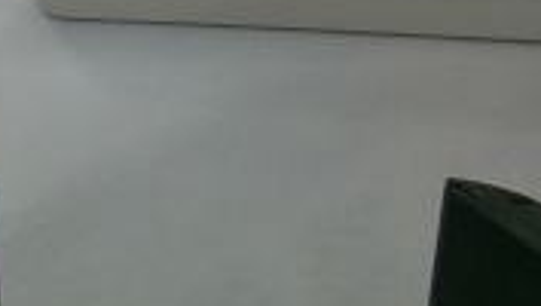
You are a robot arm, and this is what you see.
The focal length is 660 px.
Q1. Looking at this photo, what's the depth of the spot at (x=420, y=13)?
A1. 7.0 in.

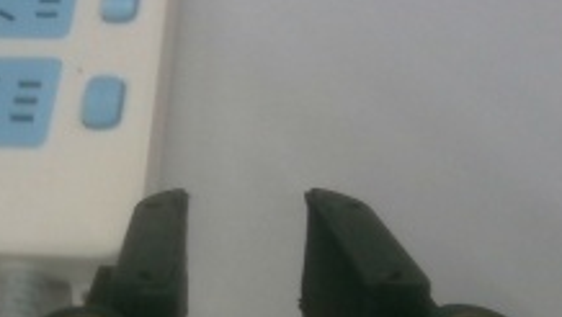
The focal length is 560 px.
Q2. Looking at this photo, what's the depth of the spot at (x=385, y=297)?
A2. 2.9 in.

